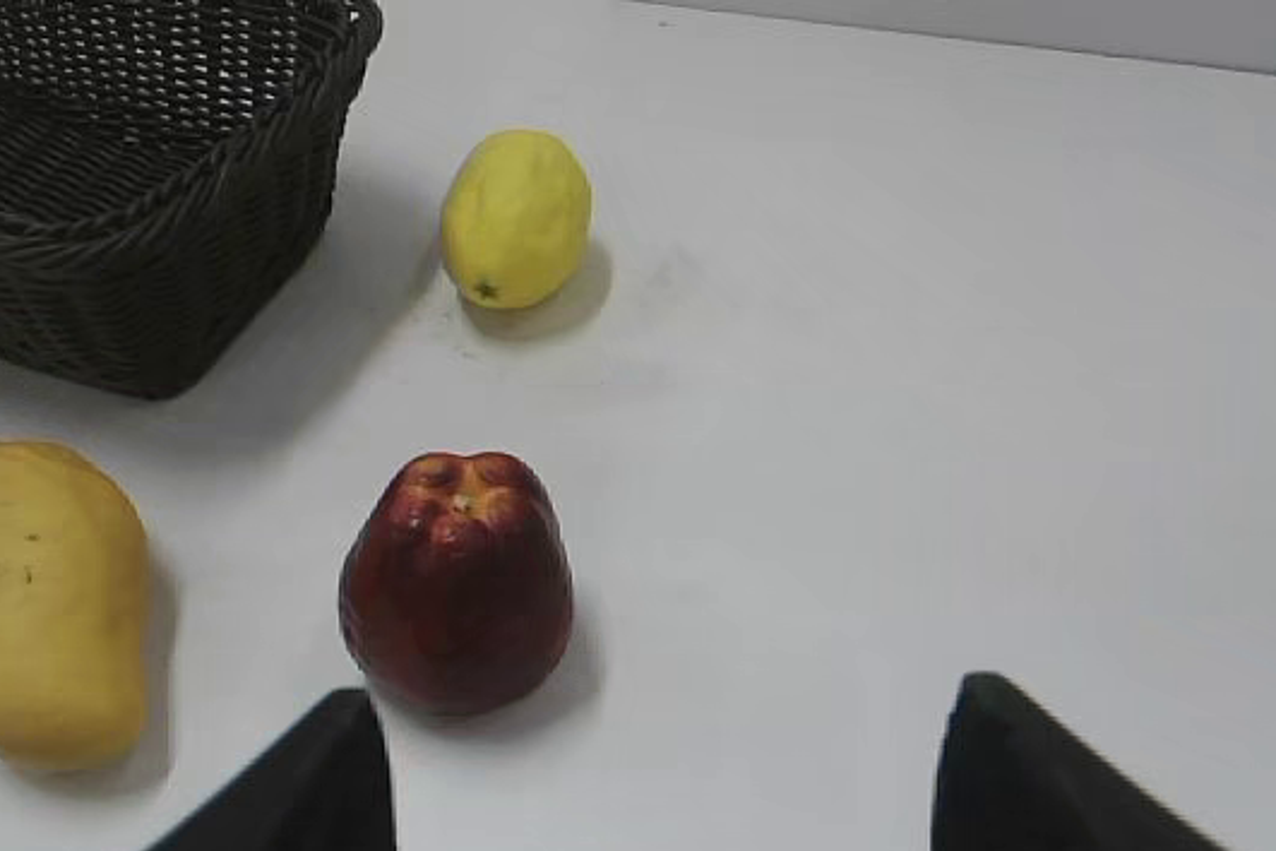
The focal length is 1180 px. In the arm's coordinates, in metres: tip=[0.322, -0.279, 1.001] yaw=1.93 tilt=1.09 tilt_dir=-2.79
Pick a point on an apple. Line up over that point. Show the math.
Apple: pixel (455, 578)
Spot straight below the gripper: below the image
Offset right in the image ~ -0.056 m
Offset up in the image ~ 0.140 m
Image right, in the arm's axes = (cos(yaw), sin(yaw)) = (cos(1.93), sin(1.93)) = (-0.352, 0.936)
Image up, in the arm's axes = (-sin(yaw), cos(yaw)) = (-0.936, -0.352)
Move = offset right * image right + offset up * image up = -0.056 * (-0.352, 0.936) + 0.140 * (-0.936, -0.352) = (-0.111, -0.102) m
Goal = tip + move = (0.322, -0.279) + (-0.111, -0.102) = (0.211, -0.381) m
Distance to move = sqrt((-0.111)**2 + (-0.102)**2) = 0.151 m
Already lined up (within 0.02 m)? 0.151 >= 0.02, so no
